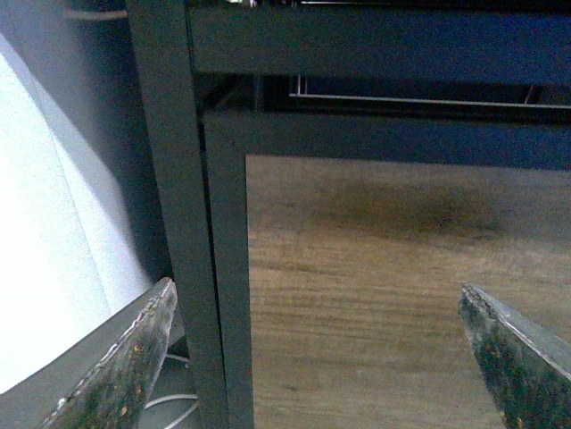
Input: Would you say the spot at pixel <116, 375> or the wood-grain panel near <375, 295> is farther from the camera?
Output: The wood-grain panel near <375, 295>
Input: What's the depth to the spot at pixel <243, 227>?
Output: 275 mm
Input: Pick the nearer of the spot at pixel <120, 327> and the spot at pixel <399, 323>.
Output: The spot at pixel <120, 327>
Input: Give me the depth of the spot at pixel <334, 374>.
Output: 382 mm
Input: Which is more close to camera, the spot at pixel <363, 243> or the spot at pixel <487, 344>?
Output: The spot at pixel <487, 344>
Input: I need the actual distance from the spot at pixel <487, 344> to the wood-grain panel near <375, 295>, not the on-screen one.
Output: 236 mm
